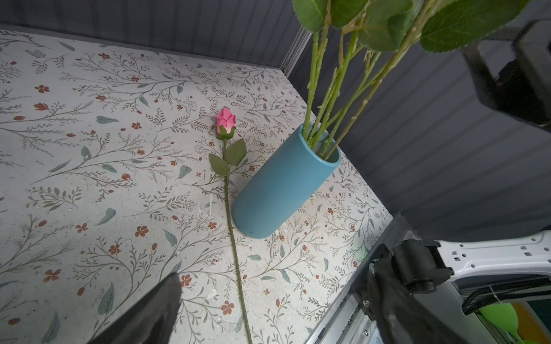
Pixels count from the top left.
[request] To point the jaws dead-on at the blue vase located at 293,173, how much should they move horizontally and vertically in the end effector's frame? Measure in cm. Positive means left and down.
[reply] [-3, 3]
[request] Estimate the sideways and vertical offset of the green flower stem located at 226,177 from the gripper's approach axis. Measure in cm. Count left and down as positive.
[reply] [10, 10]
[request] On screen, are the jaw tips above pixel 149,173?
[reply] no
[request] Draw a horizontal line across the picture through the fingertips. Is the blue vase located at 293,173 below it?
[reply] no
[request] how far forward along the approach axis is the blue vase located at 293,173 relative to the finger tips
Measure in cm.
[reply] 16
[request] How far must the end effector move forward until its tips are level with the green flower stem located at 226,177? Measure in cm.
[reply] 30
